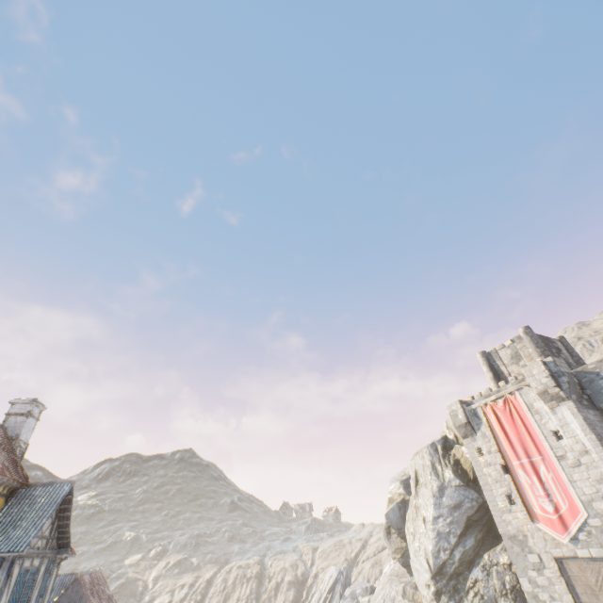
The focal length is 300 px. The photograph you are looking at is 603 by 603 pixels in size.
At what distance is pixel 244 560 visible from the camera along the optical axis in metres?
62.2

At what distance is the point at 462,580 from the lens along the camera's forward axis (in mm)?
23922

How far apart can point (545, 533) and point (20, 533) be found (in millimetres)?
29572

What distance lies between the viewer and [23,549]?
1280 cm

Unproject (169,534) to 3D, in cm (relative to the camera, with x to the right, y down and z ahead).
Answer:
(-3362, 5922, 7656)

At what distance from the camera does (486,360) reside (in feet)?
100

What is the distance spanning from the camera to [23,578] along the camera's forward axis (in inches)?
540

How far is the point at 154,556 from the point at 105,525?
916 inches

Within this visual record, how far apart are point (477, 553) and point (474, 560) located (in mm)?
549

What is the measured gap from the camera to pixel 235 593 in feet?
167

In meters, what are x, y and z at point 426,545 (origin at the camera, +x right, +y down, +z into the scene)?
(10.97, 21.41, 26.50)

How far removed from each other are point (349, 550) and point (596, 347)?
6639 centimetres

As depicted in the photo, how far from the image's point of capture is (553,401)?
67.6 feet

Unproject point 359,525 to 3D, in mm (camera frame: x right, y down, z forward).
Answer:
(15003, 57937, 78062)

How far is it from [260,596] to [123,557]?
3476 centimetres

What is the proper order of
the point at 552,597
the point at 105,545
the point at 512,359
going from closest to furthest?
the point at 552,597 < the point at 512,359 < the point at 105,545

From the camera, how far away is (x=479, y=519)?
81.7 ft

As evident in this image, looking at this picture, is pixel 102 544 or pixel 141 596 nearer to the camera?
pixel 141 596

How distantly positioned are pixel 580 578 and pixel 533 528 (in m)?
2.84

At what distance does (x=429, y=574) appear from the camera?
82.8ft

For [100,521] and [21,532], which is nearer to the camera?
[21,532]

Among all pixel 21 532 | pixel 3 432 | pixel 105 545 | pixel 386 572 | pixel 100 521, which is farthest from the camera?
pixel 100 521

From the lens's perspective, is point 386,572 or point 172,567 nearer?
point 386,572
